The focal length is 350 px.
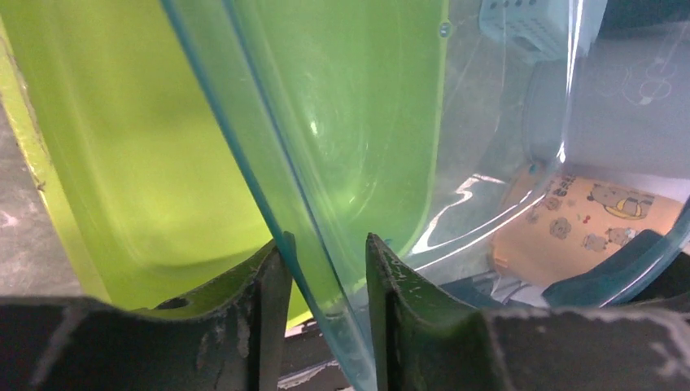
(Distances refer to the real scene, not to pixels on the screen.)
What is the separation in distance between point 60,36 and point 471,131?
0.47 m

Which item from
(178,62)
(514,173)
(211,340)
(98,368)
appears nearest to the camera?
(98,368)

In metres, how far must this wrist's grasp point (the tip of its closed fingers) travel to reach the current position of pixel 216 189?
0.16

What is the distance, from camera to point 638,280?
24.7cm

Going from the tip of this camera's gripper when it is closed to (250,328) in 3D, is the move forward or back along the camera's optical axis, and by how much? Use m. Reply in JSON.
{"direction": "back", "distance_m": 0.068}

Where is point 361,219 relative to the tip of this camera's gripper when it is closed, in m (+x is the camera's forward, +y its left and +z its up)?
(0.226, -0.025, -0.006)

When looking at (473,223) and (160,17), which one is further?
(473,223)

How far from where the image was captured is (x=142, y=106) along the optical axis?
0.752 ft

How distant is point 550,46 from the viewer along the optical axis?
0.51 meters

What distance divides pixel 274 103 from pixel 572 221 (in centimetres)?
51.9

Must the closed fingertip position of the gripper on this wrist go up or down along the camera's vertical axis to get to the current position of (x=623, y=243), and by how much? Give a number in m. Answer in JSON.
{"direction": "down", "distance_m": 0.049}

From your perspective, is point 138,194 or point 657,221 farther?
point 657,221

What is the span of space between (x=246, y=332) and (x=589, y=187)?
0.67m

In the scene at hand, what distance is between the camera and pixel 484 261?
26.51 inches

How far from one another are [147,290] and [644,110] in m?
0.67

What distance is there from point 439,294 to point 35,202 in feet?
0.79

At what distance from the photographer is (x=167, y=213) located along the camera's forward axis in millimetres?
258

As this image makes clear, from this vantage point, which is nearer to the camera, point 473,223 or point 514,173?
point 473,223

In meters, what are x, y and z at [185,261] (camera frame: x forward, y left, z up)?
(0.277, 0.126, -0.050)

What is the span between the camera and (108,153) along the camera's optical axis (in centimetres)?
22.4

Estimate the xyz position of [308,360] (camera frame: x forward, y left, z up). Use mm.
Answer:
(404, 41, -188)

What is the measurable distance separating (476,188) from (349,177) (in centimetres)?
29.7

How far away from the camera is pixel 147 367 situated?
0.05 meters

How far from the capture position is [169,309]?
0.07 meters

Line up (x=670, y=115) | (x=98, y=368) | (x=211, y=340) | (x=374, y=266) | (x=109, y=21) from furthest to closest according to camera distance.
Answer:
(x=670, y=115) → (x=109, y=21) → (x=374, y=266) → (x=211, y=340) → (x=98, y=368)

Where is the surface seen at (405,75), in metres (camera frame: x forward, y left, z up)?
(0.357, -0.063, 0.125)

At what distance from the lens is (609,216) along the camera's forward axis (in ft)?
1.78
